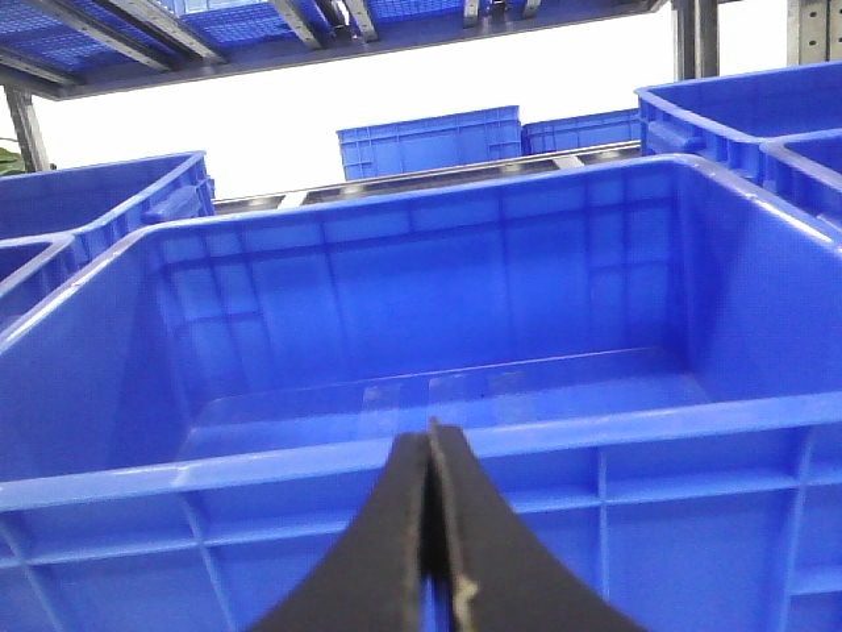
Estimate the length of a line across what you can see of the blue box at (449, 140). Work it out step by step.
Physical size ≈ 42.6 cm
Endpoints: (343, 156), (520, 130)
Apparent size = sqrt((520 - 343)^2 + (156 - 130)^2) = 179 px
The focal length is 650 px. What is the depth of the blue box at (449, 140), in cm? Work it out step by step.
Distance from the camera = focal length * physical size / apparent size = 650 * 42.6 / 179 = 154.7 cm
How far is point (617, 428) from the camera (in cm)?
20.5
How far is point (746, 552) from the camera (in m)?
0.228
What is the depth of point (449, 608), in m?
0.081
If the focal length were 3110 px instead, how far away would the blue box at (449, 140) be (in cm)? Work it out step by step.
Distance from the camera = focal length * physical size / apparent size = 3110 * 42.6 / 179 = 740.1 cm
